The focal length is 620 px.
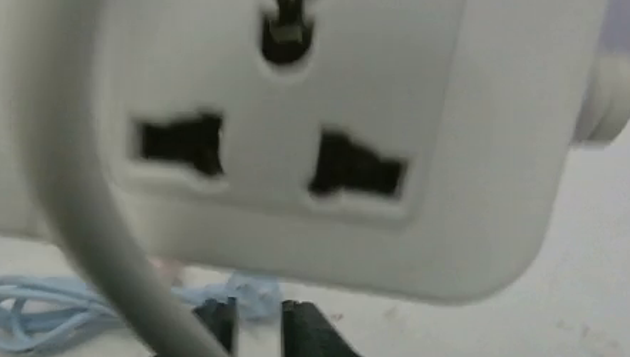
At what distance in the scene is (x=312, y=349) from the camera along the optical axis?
0.104m

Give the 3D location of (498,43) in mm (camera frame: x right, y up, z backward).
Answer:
(19, 14, -68)

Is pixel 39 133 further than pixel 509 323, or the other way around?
pixel 509 323

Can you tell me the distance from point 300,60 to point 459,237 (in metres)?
0.027

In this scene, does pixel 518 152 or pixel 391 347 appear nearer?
pixel 518 152

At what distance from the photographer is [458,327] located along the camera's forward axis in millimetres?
393

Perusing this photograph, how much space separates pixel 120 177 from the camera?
70 mm

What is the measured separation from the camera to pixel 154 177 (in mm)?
70

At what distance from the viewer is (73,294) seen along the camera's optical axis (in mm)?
412

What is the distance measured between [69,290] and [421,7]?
0.406m

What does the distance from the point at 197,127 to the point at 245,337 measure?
0.358 metres

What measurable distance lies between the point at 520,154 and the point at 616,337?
0.357 meters

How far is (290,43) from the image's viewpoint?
6.7 cm

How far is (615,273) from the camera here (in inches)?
16.01

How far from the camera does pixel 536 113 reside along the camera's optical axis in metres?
0.069

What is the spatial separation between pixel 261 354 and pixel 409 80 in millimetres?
354

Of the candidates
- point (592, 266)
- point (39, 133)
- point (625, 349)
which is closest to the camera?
point (39, 133)

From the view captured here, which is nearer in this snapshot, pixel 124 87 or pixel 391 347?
pixel 124 87

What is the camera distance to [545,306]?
1.302 ft

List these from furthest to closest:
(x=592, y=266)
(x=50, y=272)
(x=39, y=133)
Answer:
1. (x=50, y=272)
2. (x=592, y=266)
3. (x=39, y=133)

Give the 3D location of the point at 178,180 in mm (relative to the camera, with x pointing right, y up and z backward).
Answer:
(-16, 0, -70)

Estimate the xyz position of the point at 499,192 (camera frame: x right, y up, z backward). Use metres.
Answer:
(0.020, -0.002, -0.070)

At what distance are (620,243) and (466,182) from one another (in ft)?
1.317
